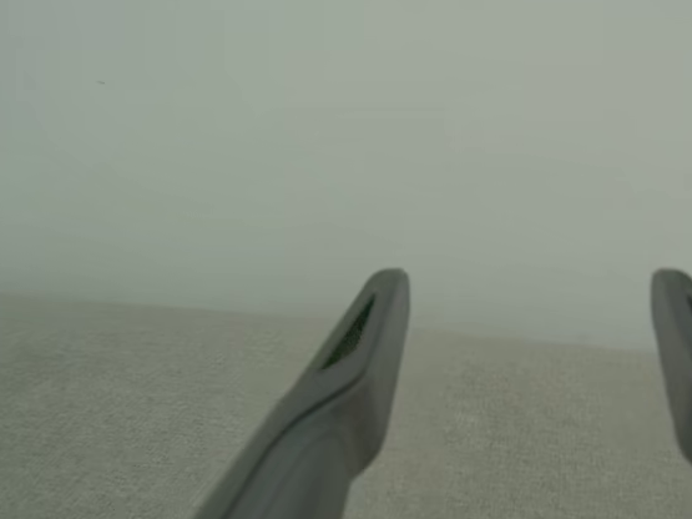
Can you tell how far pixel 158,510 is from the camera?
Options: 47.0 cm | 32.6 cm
32.6 cm
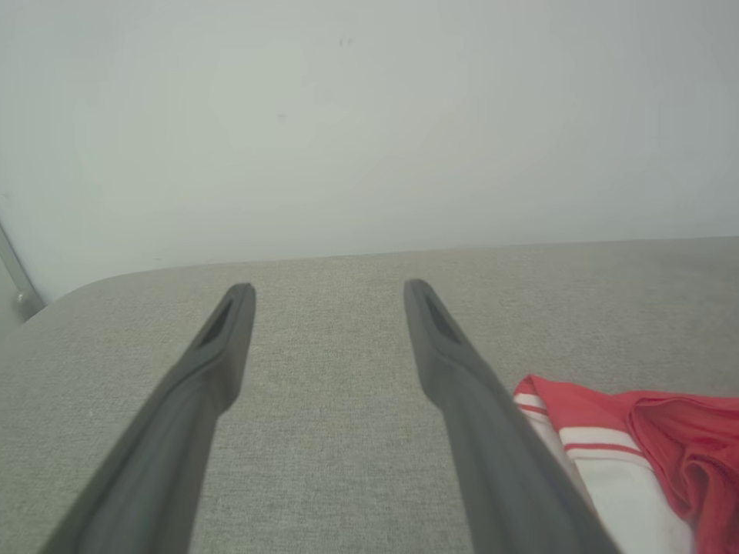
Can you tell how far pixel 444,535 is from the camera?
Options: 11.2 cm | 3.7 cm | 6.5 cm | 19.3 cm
19.3 cm
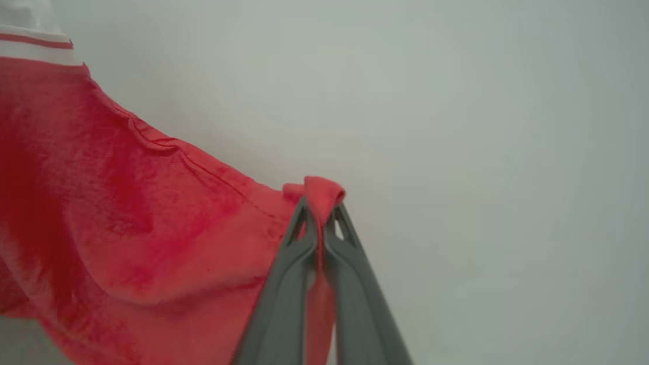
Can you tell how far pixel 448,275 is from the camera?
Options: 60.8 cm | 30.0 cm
30.0 cm
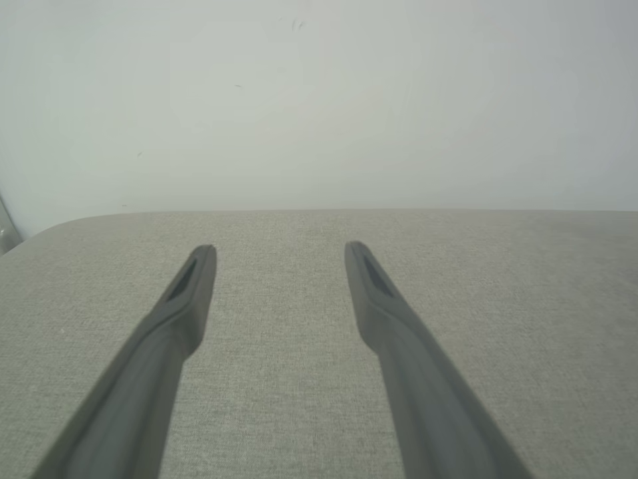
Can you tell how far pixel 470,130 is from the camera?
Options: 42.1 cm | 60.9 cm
60.9 cm
